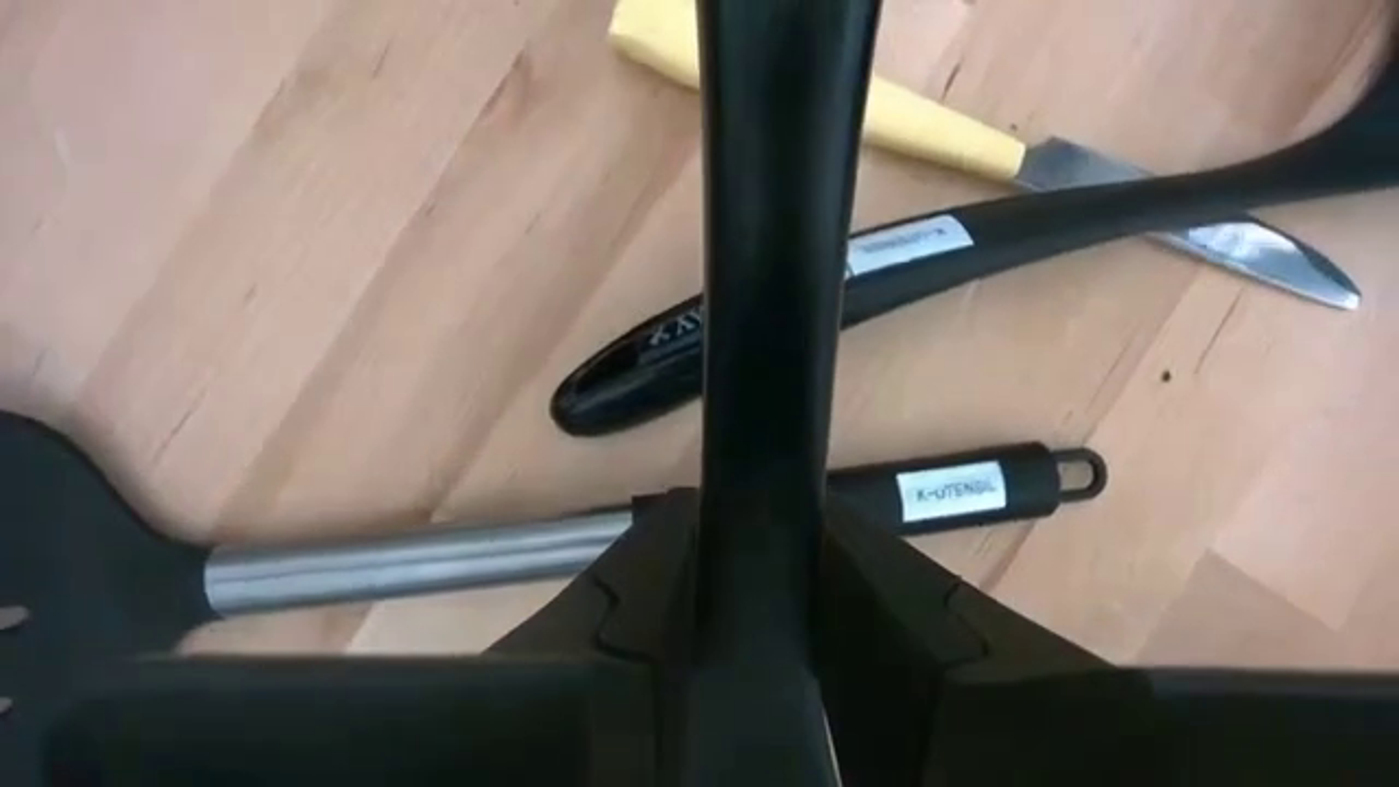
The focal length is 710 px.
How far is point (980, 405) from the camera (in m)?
0.19
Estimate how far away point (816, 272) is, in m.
0.08
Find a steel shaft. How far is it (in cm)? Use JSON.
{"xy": [416, 556], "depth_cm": 17.2}
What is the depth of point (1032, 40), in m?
0.19
